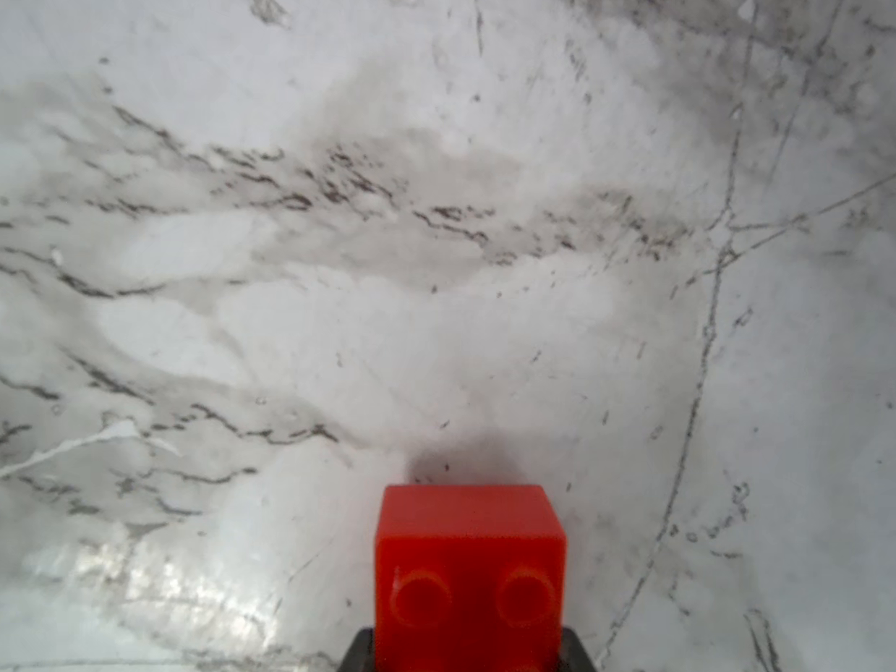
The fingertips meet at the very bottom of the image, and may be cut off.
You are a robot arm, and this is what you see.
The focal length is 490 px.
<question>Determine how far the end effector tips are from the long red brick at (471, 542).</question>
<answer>The fingertips are 3.1 cm from the long red brick at (471, 542).</answer>
